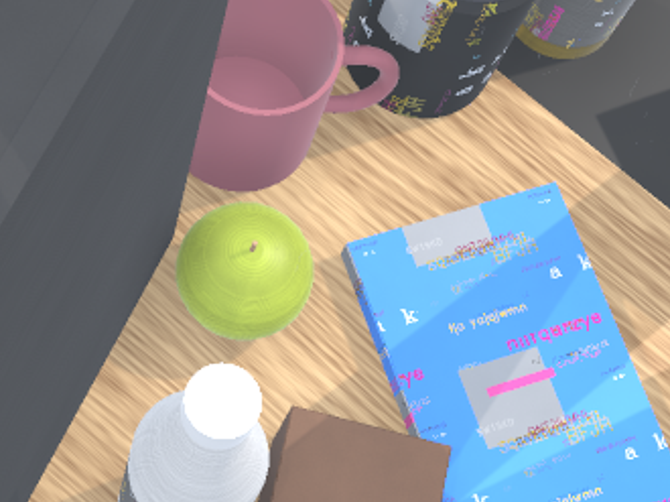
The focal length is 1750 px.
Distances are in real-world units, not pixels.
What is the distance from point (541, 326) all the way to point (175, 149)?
0.877 feet

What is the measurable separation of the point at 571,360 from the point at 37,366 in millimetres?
356

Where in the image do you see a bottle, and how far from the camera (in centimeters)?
(193,472), 71.4 centimeters

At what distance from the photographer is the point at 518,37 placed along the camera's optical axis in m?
1.009

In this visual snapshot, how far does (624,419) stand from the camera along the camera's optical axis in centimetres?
92.3

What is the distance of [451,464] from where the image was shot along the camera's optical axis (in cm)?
89.9

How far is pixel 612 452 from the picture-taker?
916mm

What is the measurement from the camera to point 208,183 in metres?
0.946

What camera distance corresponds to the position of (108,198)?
2.065 feet

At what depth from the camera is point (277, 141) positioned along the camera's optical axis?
88.8 centimetres

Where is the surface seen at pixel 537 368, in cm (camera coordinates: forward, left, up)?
(92.5, -10.6, -6.2)

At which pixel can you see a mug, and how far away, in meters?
(275, 72), 0.971 meters

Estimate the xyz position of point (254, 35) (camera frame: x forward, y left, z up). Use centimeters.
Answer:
(94.7, 4.3, 11.7)

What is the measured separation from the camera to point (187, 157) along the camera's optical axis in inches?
31.99
